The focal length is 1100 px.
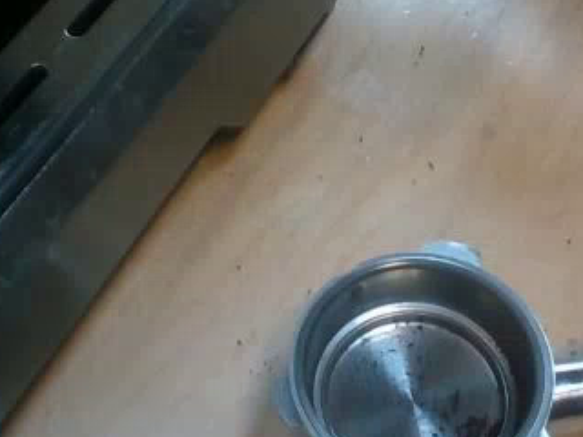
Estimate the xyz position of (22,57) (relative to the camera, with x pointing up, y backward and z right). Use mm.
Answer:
(40, -274, -66)

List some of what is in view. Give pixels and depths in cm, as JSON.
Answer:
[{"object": "machine", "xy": [175, 26], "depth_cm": 28.4}, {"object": "holder", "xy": [421, 390], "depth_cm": 26.4}]

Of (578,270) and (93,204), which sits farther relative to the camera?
(578,270)

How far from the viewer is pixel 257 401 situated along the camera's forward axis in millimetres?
284

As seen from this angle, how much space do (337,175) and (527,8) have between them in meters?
0.10

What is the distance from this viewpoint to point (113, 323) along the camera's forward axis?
29.5cm

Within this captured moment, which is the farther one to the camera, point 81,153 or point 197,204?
point 197,204

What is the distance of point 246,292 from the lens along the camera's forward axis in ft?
1.00

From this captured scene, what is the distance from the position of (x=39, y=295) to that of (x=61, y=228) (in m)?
0.02

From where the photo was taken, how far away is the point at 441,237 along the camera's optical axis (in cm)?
31.8

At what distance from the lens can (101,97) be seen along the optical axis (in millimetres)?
269

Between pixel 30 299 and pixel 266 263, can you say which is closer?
pixel 30 299

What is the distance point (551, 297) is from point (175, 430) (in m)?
0.11

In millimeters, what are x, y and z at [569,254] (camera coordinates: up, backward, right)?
(-10, -317, 80)

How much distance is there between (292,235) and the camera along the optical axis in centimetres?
31.6

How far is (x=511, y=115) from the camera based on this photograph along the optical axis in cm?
34.8

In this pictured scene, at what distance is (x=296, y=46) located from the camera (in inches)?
13.26

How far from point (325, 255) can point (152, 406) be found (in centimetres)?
6.6
